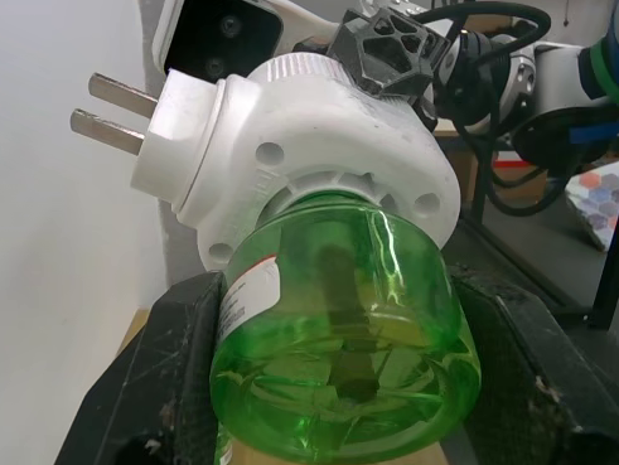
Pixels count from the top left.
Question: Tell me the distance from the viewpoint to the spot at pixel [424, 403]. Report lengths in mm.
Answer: 75 millimeters

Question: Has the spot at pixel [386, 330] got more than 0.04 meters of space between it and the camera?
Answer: yes

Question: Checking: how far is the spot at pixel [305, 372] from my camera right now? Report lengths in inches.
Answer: 3 inches

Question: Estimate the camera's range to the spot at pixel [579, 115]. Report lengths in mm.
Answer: 319 millimeters

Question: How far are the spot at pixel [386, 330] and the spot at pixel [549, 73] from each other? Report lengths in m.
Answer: 0.31 meters

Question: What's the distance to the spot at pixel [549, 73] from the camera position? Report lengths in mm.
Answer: 321 millimeters

